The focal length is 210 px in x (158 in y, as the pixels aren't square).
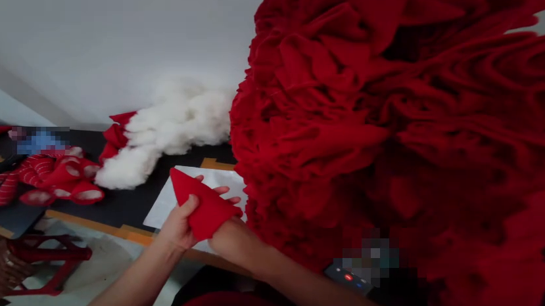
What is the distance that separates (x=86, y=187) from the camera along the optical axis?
1.688 ft

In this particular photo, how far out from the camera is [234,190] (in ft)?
1.955

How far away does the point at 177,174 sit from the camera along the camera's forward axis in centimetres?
32.0

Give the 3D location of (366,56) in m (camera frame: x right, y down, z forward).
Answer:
(0.088, -0.132, 0.264)

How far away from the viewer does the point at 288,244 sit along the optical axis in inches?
16.58

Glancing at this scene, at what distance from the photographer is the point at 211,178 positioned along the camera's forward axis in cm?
59.1

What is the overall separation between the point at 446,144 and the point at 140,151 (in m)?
0.620

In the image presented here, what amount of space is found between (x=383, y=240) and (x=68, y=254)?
172.1 centimetres

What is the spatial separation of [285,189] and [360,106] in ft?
0.584

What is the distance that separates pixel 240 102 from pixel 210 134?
0.896 feet

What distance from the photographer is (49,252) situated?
3.092 ft

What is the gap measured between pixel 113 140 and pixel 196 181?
0.566m

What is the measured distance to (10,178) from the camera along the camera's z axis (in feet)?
1.624

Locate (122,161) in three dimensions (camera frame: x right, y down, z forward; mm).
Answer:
(-453, 32, 533)

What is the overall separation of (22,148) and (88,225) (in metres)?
0.664

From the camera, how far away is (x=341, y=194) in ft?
1.235

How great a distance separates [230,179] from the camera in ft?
1.977

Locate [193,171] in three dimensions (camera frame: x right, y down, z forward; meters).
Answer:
(-0.233, 0.074, 0.588)
